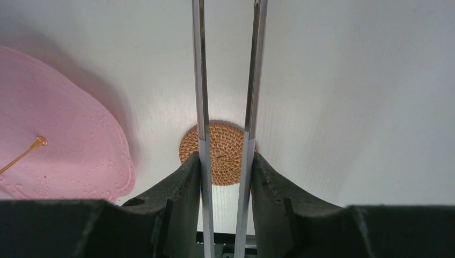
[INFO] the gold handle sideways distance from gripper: left: 243 millimetres
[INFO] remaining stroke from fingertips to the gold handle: 94 millimetres
